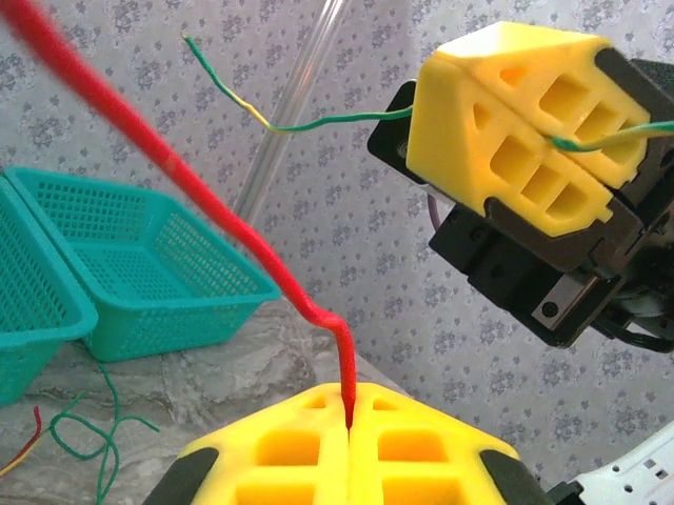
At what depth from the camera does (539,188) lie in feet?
0.377

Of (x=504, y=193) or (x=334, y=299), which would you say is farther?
(x=334, y=299)

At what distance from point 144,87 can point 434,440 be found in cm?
73.8

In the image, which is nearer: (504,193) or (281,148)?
(504,193)

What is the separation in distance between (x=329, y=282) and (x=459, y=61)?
78.5 centimetres

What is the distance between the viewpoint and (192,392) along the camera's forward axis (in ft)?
1.596

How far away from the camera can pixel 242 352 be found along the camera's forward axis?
608 millimetres

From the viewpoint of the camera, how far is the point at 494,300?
163 mm

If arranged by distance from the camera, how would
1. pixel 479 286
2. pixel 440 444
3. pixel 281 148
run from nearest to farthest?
pixel 440 444
pixel 479 286
pixel 281 148

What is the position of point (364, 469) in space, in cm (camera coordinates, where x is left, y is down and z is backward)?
(-0.3, 3.1, -5.9)

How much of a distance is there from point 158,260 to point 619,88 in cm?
73.8

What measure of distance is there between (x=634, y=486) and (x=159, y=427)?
0.442 m

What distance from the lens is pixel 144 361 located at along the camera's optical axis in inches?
19.56

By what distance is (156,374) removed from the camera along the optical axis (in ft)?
1.598

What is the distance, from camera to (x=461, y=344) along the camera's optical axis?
2.413 feet

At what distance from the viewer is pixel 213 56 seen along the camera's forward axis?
2.367 ft

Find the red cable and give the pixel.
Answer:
[212,205]

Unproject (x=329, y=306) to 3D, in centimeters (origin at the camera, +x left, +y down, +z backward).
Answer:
(2.7, 11.3, -87.3)
